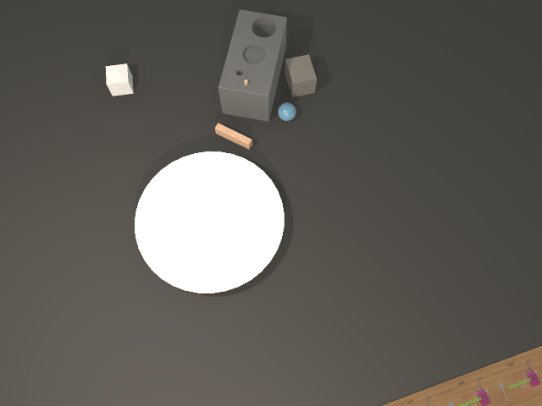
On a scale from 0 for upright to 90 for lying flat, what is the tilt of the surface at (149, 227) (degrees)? About 65°
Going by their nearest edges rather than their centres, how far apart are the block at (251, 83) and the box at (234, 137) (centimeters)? About 2.6 cm
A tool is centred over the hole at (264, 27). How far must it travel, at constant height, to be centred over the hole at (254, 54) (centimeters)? About 4.9 cm
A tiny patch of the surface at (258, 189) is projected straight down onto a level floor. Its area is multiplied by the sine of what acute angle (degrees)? About 65°
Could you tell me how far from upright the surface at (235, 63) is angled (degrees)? About 90°
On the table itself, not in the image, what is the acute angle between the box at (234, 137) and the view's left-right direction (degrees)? About 28°
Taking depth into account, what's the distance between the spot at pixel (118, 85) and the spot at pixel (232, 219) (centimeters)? About 26.9 cm
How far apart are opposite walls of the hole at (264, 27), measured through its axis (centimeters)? About 3.6 cm
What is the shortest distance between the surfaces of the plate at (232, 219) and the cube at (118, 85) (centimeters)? About 14.5 cm
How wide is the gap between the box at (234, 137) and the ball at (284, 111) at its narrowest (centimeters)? About 5.7 cm
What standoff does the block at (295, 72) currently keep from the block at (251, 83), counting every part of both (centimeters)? About 0.8 cm
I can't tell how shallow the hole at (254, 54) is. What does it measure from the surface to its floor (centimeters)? About 0.6 cm
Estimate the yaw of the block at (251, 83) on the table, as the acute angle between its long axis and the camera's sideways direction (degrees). About 79°
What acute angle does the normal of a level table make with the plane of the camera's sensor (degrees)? About 70°
